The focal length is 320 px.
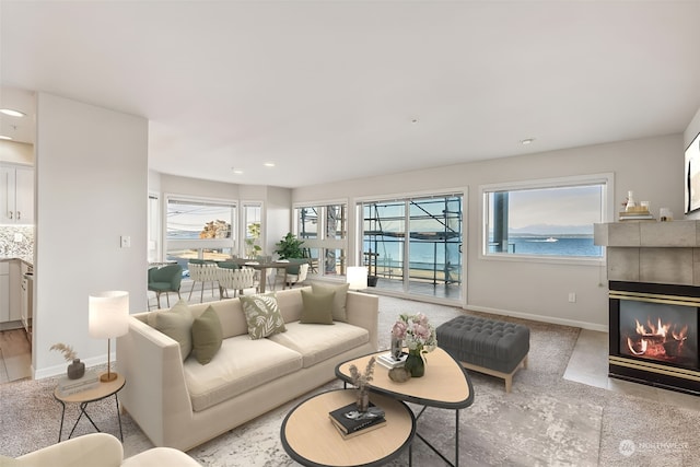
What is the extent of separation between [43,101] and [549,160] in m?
6.14

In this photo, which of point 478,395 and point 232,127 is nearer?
point 478,395

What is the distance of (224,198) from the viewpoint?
26.1ft

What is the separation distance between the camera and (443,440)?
2.09m

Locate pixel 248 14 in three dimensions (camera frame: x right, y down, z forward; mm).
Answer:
(-591, -1278, 1856)

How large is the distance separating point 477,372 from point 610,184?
3327 millimetres

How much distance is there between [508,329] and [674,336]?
139 cm

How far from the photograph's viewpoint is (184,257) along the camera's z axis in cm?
742

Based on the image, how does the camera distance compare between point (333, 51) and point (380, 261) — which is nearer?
point (333, 51)

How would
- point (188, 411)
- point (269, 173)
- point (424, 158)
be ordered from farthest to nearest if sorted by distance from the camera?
point (269, 173)
point (424, 158)
point (188, 411)

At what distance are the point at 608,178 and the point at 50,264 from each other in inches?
258

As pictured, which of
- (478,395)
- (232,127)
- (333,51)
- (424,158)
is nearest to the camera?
(333,51)

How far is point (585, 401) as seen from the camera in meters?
2.59

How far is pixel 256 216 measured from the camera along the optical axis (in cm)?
848

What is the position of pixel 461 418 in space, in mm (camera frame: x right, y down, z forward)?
(819, 1364, 2344)

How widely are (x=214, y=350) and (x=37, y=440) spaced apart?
115 cm

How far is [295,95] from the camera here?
2.95 m

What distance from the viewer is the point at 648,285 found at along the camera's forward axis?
294 cm

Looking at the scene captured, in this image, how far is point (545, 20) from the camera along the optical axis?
1877 mm

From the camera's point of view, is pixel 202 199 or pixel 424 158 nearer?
pixel 424 158

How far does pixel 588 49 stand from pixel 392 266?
17.2 feet

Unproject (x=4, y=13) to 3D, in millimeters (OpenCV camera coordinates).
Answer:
(-2035, -1297, 1874)

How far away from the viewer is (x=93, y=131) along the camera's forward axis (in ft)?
10.5
